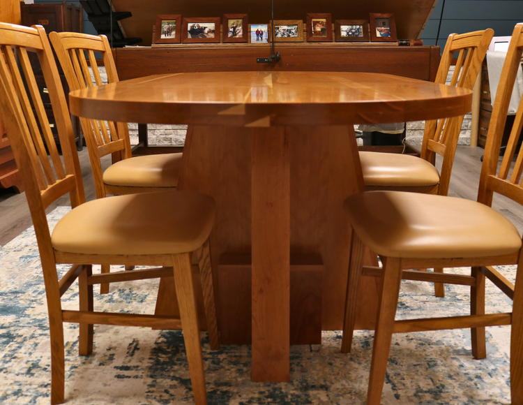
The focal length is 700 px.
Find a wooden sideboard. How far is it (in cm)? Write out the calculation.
Position in the image: (289, 59)
Edges: (116, 59), (437, 59)
Size in the image = 437 - 116 = 321 px
Physical size ~ 164.1 cm
Distance = focal length * physical size / size in the image = 700 * 164.1 / 321 = 357.9 cm
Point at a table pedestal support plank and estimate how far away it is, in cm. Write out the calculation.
Position in the image: (270, 257)
Edges: (272, 129), (272, 380)
Size in the image = 380 - 129 = 251 px
Physical size ~ 69.7 cm
Distance = focal length * physical size / size in the image = 700 * 69.7 / 251 = 194.4 cm
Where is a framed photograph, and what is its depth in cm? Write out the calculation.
Position in the image: (201, 30)
Edges: (181, 31), (220, 28)
Size in the image = sqrt((220 - 181)**2 + (31 - 28)**2) = 39 px
Physical size ~ 21.4 cm
Distance = focal length * physical size / size in the image = 700 * 21.4 / 39 = 384.1 cm
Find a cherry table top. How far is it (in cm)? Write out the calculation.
Position in the image: (270, 100)
Edges: (72, 100), (471, 97)
Size in the image = sqrt((471 - 72)**2 + (100 - 97)**2) = 399 px
Physical size ~ 93.5 cm
Distance = focal length * physical size / size in the image = 700 * 93.5 / 399 = 164.0 cm
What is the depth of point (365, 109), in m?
1.57
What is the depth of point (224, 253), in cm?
233.6
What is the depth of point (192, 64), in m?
3.61
